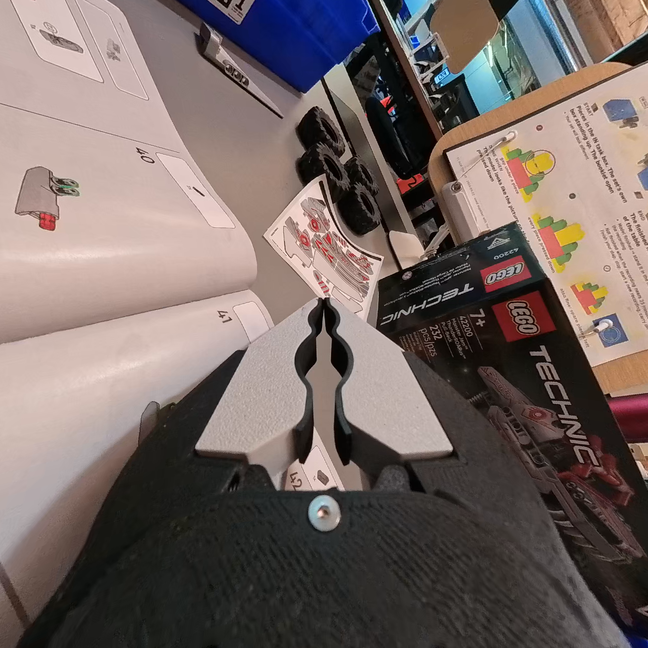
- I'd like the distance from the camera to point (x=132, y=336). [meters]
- around 0.109 meters
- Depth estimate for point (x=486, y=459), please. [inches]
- around 2.5 inches
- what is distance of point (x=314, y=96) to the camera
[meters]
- around 0.371 meters
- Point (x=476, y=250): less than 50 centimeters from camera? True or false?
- true
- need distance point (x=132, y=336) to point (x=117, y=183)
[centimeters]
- around 6.7 centimeters
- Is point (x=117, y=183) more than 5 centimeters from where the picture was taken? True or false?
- true
